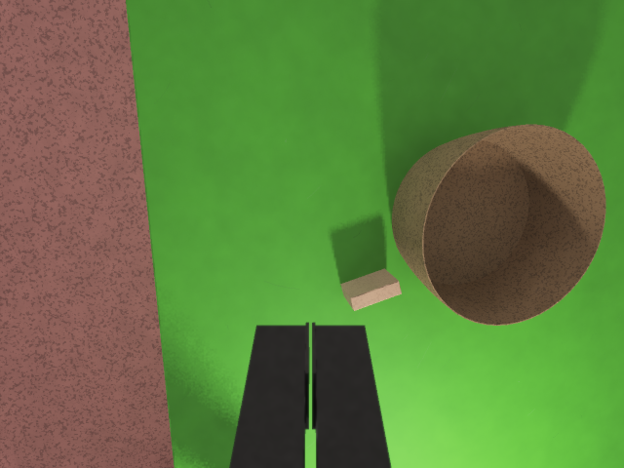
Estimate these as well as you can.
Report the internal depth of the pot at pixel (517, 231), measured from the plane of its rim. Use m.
0.086
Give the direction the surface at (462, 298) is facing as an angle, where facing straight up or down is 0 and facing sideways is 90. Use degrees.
83
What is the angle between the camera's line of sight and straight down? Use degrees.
17
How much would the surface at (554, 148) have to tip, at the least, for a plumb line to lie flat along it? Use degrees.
4
